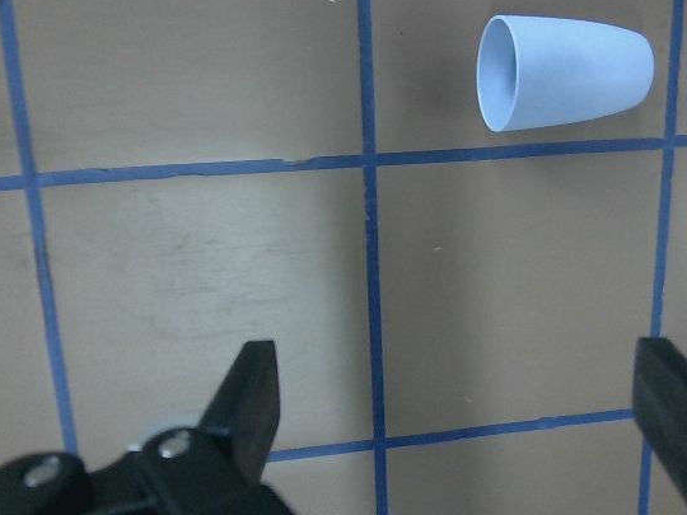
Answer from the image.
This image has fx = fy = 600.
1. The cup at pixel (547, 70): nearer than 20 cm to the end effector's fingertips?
No
